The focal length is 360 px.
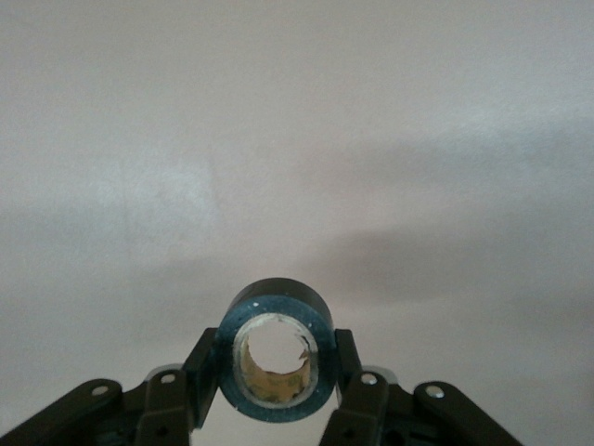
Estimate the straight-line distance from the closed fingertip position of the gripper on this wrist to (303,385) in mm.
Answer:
25

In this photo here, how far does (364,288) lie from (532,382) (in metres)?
0.15

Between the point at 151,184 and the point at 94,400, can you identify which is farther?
the point at 151,184

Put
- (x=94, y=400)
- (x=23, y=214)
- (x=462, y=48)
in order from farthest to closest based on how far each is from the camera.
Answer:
(x=23, y=214), (x=462, y=48), (x=94, y=400)

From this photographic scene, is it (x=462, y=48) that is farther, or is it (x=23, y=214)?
(x=23, y=214)

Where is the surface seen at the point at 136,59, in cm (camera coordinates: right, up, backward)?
(-11.5, 11.9, -25.2)

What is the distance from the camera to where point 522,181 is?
25.3 cm

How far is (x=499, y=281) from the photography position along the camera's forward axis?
0.26 m

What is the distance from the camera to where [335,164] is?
0.26 metres

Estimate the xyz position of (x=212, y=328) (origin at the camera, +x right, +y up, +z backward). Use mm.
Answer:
(-38, -44, -157)

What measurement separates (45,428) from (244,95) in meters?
0.22

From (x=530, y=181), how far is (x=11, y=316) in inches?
16.00

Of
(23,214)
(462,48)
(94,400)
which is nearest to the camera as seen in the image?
(94,400)

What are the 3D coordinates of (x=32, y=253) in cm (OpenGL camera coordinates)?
(-20.6, -2.0, -27.5)

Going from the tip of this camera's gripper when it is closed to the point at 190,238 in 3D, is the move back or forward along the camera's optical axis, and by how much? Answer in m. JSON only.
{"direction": "forward", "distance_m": 0.104}

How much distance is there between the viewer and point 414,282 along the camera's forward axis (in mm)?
266

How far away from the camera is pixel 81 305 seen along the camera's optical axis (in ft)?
0.92

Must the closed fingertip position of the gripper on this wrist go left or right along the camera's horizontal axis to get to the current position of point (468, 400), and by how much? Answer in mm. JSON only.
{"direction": "right", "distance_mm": 59}

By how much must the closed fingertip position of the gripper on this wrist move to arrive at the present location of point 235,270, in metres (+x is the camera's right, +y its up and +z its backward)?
(-0.038, 0.029, -0.106)

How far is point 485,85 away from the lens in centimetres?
24.6

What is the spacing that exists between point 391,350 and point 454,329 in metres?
0.05

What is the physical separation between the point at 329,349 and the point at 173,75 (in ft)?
0.71

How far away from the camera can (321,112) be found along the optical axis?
0.829 ft

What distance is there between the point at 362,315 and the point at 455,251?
0.08 m

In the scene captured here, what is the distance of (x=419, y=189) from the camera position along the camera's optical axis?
0.26m

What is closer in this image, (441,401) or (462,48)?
(441,401)

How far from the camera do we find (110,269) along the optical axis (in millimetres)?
274
